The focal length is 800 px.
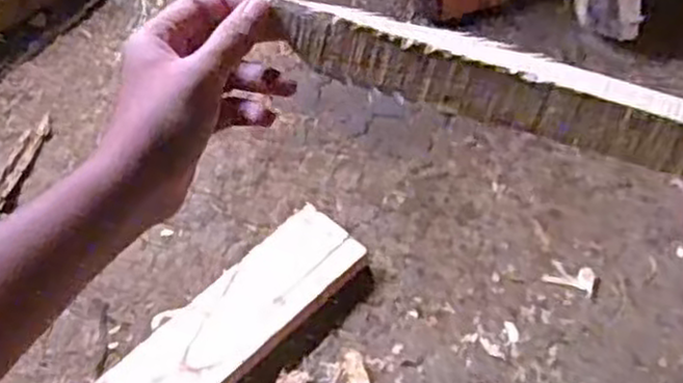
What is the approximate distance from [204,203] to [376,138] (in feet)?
0.78

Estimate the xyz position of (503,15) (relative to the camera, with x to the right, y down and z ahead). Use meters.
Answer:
(0.223, -0.252, 1.182)

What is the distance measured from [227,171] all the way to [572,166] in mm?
416

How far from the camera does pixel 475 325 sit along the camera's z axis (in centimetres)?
90.1

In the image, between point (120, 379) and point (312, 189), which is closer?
point (120, 379)

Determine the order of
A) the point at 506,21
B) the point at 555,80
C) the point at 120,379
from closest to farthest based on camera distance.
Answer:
the point at 555,80, the point at 120,379, the point at 506,21

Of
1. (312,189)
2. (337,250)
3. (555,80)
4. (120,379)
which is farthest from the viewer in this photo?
(312,189)

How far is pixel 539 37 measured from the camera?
3.845 feet

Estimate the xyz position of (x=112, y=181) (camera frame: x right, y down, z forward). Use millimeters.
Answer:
(-114, -5, 386)

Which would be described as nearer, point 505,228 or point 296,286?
point 296,286

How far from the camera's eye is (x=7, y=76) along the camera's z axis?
1.08 metres

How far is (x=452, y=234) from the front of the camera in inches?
38.33

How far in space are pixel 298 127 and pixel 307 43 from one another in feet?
1.92

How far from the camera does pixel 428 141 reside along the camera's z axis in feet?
3.42

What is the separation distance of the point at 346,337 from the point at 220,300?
14.0 cm

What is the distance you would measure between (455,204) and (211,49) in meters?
0.62

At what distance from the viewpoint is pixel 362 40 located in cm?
43.4

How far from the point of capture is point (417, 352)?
87.4 centimetres

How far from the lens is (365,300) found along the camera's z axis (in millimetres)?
906

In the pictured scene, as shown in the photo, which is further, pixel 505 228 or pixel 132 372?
pixel 505 228

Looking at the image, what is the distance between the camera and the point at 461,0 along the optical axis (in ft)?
3.77

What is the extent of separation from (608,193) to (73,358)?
2.123 ft

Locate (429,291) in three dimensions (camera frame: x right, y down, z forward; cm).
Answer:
(9.2, 10.9, 92.1)
